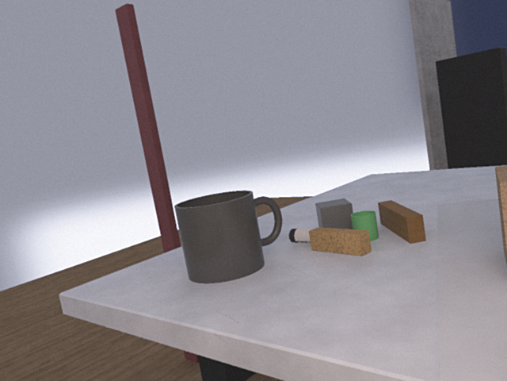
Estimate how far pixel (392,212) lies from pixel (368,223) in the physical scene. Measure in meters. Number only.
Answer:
0.036
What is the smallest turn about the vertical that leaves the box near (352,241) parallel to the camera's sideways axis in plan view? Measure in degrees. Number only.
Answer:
49
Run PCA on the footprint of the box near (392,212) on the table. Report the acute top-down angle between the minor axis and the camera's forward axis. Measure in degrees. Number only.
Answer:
88
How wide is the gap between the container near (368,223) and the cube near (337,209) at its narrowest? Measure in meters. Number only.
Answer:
0.017
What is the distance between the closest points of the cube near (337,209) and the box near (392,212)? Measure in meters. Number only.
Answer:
0.041
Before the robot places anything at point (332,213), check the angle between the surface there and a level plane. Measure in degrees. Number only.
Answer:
90
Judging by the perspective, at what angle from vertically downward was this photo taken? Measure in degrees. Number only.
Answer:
82
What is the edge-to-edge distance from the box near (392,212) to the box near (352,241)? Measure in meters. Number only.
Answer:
0.046
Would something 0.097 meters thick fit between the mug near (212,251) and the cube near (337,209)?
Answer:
no
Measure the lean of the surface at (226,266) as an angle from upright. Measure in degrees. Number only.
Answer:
1
